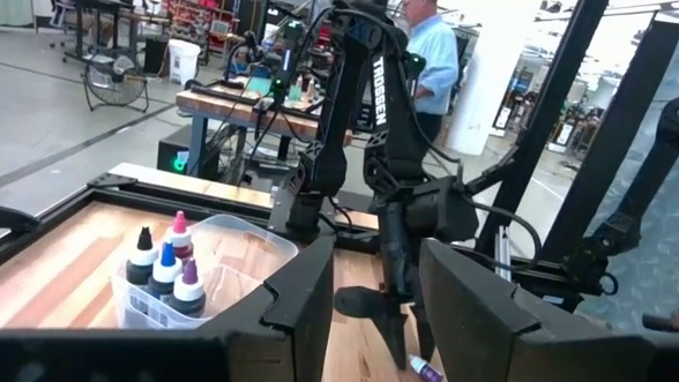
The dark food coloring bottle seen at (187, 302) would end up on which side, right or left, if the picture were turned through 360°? left
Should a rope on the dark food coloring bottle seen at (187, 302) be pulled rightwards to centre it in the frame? yes
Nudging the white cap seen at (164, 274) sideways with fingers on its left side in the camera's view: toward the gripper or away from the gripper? toward the gripper
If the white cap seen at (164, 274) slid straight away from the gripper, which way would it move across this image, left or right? left
